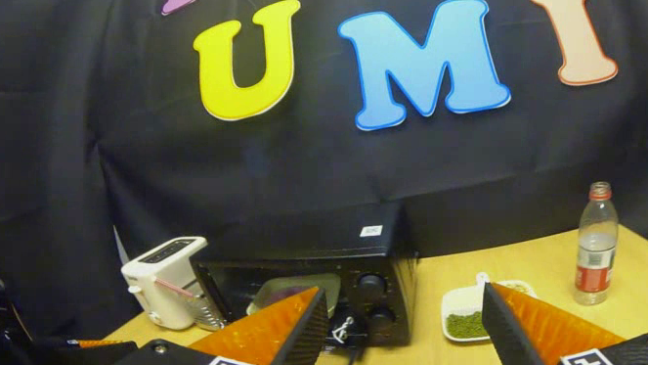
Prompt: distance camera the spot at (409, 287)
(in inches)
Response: Looks like 16.9 inches.

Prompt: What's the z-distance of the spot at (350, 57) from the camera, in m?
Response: Close to 0.592 meters.

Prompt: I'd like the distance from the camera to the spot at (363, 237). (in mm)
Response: Its depth is about 431 millimeters.

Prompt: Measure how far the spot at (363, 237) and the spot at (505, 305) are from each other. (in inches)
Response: They're about 12.8 inches apart.

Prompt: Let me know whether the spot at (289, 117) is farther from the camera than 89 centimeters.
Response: No

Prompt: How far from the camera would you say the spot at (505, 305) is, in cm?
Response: Looks like 10.6 centimeters.

